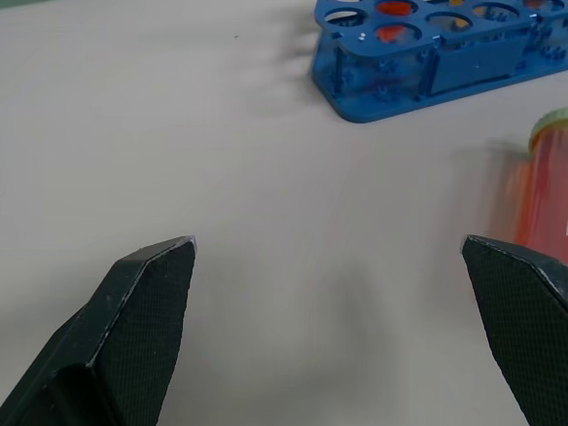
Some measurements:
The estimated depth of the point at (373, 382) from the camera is five inches.
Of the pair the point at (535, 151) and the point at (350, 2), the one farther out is the point at (350, 2).
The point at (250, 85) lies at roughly eleven inches from the camera.
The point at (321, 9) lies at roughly ten inches from the camera.
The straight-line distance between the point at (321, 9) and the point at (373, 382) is nine inches.
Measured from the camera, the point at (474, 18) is nine inches away.
